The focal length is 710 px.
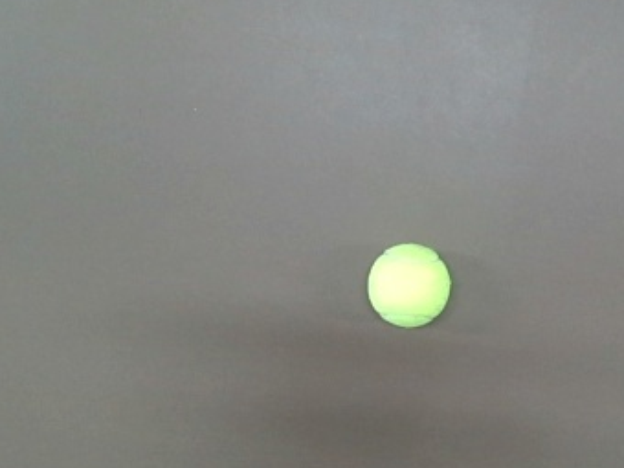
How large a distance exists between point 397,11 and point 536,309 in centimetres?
27.1

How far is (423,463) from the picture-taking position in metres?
0.606

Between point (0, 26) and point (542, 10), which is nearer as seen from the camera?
point (542, 10)

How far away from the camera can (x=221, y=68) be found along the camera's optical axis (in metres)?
0.604

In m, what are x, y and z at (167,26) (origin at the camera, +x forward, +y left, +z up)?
(0.608, 0.116, 0.171)

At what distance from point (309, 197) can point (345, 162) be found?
4.2 centimetres

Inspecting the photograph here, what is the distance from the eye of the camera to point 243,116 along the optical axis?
60.5 cm

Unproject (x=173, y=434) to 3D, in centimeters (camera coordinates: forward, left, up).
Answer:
(64.1, 11.8, -17.4)

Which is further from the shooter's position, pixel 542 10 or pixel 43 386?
pixel 43 386

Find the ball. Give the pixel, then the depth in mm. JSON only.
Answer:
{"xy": [408, 287], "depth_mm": 543}

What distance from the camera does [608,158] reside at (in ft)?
1.826

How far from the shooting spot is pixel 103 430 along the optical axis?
25.62 inches

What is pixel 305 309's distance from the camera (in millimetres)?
611

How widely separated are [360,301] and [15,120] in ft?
1.076

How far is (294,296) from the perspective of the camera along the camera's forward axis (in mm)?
612

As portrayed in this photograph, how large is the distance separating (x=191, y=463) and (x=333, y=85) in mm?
348

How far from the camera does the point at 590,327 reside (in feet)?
1.875

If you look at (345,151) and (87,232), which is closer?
(345,151)
